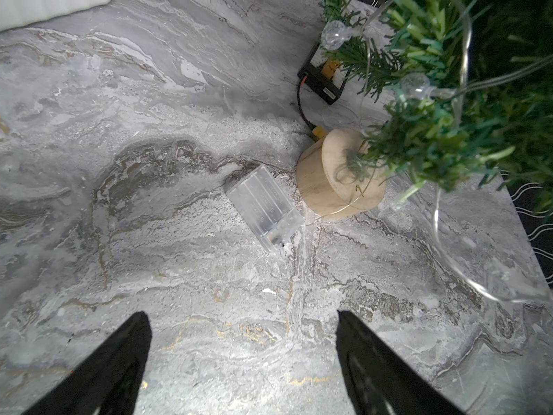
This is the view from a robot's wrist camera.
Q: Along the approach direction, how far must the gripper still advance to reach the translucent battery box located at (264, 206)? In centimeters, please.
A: 14.8
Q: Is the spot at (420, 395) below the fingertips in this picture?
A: yes
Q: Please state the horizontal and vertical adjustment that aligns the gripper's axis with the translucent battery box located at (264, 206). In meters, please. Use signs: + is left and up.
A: -0.020, -0.029
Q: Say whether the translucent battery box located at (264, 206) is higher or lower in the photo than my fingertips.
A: higher
